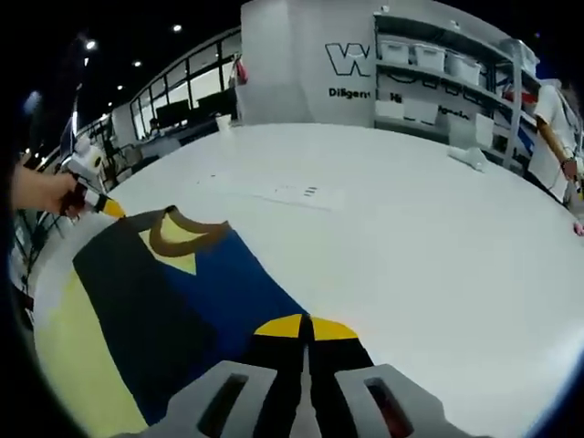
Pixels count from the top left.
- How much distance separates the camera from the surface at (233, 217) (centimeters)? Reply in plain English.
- In camera coordinates, the surface at (233, 217) has a depth of 22 centimeters.
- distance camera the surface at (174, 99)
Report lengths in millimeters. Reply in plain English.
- Relative to the camera, the surface at (174, 99) sits at a depth of 2974 millimeters.
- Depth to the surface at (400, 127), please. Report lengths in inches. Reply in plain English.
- The surface at (400, 127) has a depth from the camera of 57 inches.
